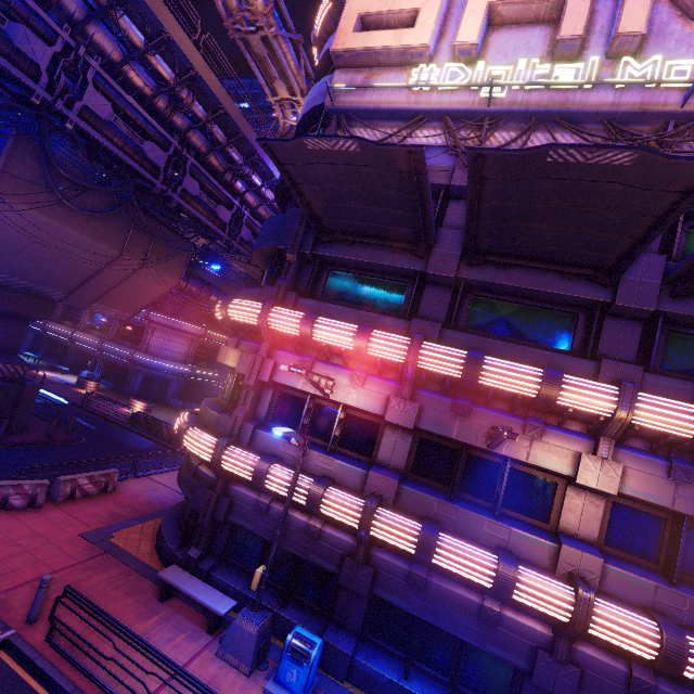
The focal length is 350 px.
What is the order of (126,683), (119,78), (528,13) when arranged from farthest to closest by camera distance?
(119,78)
(528,13)
(126,683)

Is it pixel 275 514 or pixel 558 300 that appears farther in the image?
pixel 275 514

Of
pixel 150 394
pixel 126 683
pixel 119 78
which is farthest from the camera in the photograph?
pixel 150 394

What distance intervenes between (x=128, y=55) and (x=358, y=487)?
18.3m

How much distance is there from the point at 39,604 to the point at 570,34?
19.7 m

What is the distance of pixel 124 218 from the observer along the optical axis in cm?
1867

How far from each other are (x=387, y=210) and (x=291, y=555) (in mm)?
11049

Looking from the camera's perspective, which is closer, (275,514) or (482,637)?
(482,637)

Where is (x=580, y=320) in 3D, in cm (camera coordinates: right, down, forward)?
(661, -75, 982)

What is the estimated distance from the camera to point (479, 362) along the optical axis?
9008mm

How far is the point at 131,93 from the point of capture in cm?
1488

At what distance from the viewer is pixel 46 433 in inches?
787

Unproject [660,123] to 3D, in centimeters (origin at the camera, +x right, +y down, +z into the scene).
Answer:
(833, -594, 920)

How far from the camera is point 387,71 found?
11477 mm

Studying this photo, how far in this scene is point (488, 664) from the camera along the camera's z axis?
29.8 feet

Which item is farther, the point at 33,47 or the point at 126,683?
the point at 33,47

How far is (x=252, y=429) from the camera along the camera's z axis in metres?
11.5

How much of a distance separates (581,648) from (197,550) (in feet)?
35.2

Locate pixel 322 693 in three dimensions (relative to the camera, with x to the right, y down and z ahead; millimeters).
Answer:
(-619, 8783, 8797)

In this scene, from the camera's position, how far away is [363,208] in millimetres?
10094

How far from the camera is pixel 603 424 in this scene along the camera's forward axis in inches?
334

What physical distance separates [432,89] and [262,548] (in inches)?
603

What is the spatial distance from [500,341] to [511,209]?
353cm
